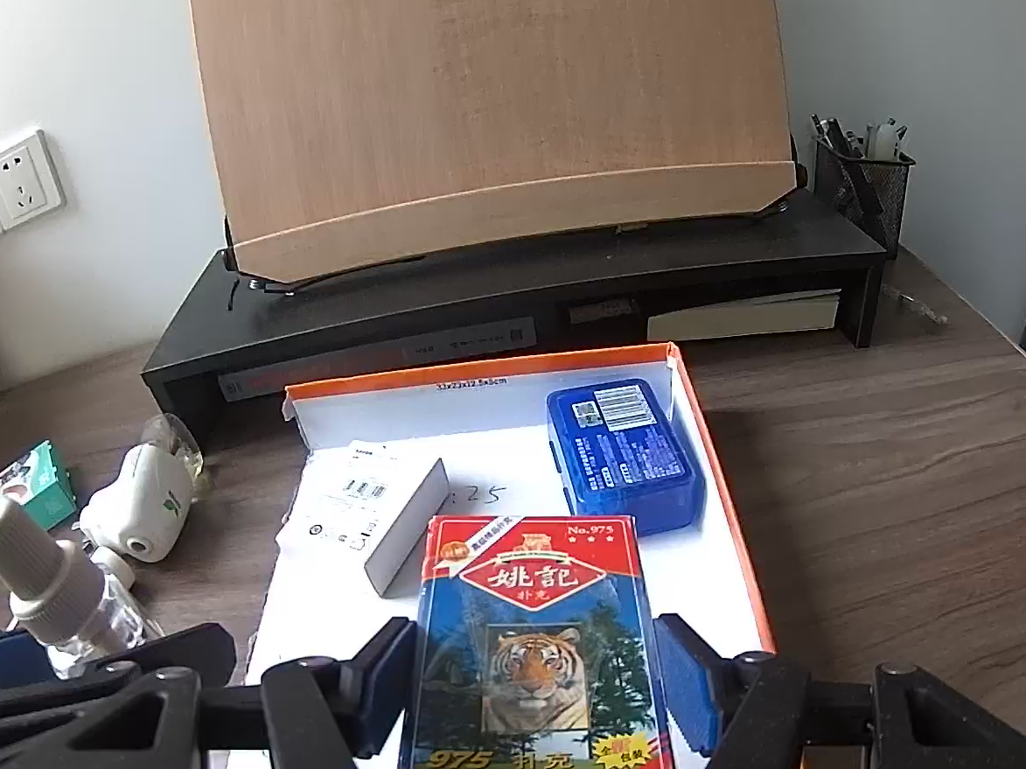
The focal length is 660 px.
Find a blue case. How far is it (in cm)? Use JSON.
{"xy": [621, 462], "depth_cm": 31.1}
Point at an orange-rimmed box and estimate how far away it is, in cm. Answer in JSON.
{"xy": [475, 415], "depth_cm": 38.1}
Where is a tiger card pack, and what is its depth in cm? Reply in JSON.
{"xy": [538, 691], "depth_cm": 12.5}
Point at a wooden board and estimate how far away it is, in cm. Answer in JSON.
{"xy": [461, 51], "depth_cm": 34.9}
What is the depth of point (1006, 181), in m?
0.548
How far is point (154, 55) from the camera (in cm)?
39.7
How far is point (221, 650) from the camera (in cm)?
15.9
